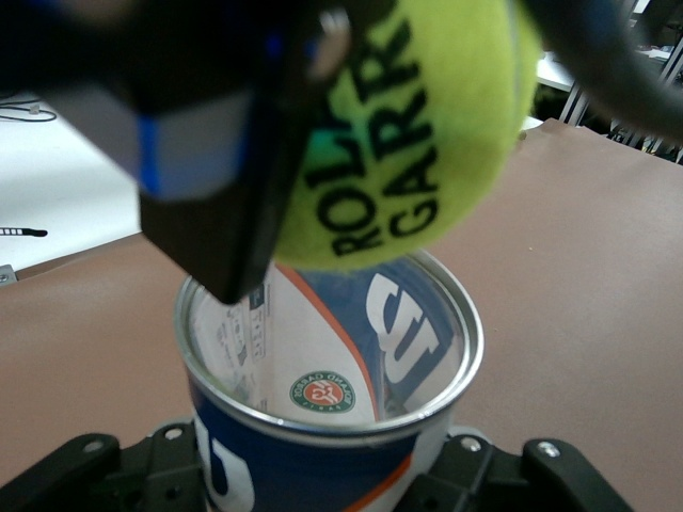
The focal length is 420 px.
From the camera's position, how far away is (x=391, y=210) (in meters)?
0.080

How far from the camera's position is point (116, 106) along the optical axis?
0.064 metres

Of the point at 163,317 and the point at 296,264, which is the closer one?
the point at 296,264

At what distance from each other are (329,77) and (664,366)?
18.23 inches

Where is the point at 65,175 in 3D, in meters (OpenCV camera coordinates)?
(-0.370, -0.113, 0.543)

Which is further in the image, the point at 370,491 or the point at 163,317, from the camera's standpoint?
the point at 163,317

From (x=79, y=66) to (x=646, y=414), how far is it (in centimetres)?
43.2

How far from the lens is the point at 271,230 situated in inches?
2.98

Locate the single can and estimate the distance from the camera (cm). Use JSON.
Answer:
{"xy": [332, 396], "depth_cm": 15.1}

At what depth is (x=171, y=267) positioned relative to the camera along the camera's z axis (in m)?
0.405

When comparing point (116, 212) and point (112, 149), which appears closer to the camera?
point (112, 149)

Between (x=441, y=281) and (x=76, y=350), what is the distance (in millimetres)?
308

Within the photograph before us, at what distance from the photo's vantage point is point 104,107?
2.52 inches

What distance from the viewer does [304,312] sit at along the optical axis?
5.68 inches

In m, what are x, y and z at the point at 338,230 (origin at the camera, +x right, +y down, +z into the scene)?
(-0.001, -0.006, 0.081)

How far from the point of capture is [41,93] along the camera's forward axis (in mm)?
66

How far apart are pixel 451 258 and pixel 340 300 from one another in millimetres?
363

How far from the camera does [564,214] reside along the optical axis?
61.5 cm
